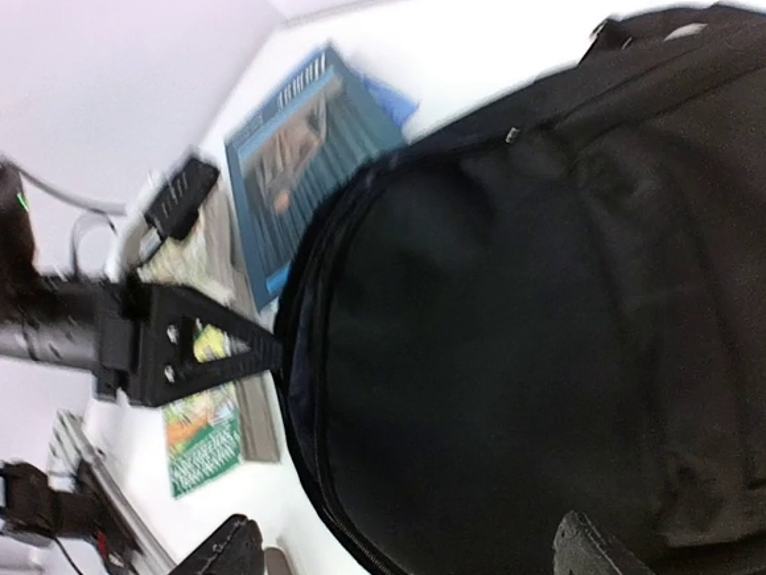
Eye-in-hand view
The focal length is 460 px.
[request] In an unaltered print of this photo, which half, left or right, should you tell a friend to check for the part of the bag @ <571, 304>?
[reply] Right.
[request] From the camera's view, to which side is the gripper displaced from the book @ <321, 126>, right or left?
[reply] Right.
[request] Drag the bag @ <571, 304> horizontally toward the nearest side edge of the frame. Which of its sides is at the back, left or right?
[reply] Left.
